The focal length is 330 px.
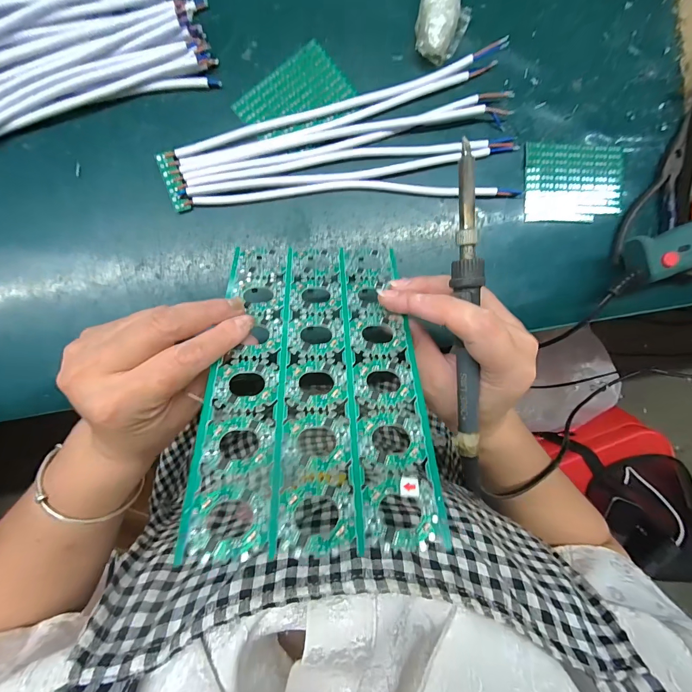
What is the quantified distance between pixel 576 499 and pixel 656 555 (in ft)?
1.48

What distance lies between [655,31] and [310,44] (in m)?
0.32

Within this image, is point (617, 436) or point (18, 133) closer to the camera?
point (18, 133)

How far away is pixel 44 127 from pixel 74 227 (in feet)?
0.28

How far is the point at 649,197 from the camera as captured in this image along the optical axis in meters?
0.31

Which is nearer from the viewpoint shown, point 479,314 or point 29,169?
point 479,314

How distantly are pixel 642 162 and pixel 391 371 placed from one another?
1.088ft

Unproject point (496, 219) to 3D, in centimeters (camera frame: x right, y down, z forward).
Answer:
(13.7, -11.6, 30.3)

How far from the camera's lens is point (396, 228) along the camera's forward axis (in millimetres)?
296

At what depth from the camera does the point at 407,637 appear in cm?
14.8

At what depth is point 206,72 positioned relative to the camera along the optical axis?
0.28m

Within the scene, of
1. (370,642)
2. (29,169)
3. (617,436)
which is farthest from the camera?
(617,436)

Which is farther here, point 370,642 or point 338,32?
point 338,32

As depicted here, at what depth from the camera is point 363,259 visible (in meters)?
0.25

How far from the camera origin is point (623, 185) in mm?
308

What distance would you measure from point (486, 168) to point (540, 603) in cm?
31.8

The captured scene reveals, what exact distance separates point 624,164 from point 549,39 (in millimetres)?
133

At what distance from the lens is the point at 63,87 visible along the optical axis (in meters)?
0.26

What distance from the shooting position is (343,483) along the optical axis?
0.16 meters

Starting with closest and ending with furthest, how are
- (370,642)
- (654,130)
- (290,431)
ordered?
(370,642)
(290,431)
(654,130)

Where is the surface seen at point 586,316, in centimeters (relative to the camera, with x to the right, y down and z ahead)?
(21.9, -2.7, 30.2)

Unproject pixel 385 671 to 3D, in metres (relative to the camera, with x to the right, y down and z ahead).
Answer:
(0.017, 0.137, 0.139)

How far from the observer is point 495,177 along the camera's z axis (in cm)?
29.9
